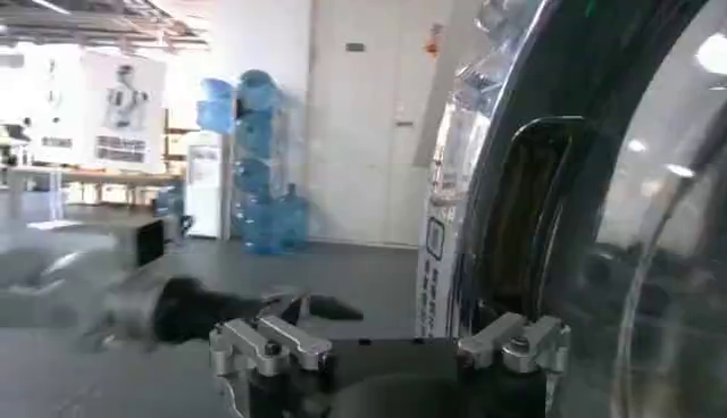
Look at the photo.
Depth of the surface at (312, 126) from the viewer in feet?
10.0 feet.
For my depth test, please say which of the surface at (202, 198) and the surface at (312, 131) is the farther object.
The surface at (312, 131).
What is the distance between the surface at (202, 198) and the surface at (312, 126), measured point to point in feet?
3.3 feet.
